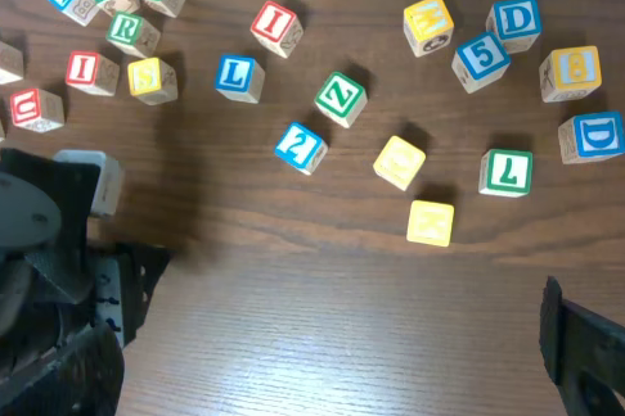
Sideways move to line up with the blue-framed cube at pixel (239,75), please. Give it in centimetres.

6.6 cm to the left.

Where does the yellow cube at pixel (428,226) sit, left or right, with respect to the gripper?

Right.

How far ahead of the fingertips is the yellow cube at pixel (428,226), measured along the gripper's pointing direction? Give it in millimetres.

About 198 mm.

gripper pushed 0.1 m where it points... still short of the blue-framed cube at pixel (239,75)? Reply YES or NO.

YES.

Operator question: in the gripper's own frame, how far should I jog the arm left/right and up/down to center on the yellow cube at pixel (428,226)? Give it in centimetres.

8.1 cm to the right, then 7.8 cm down.

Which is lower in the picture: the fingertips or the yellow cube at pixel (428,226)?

The fingertips.

